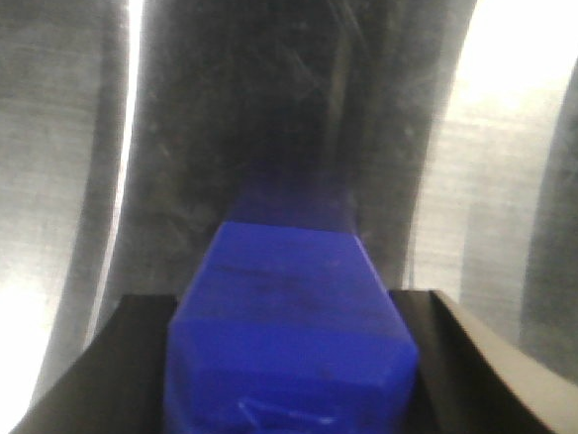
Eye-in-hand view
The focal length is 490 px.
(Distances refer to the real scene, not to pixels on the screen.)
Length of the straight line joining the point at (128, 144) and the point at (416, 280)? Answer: roughly 0.100 m
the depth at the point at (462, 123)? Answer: roughly 0.148 m
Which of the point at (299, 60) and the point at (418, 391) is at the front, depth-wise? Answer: the point at (418, 391)
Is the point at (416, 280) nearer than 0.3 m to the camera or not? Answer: yes
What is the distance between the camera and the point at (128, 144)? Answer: roughly 0.145 m
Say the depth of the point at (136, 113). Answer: roughly 0.145 m
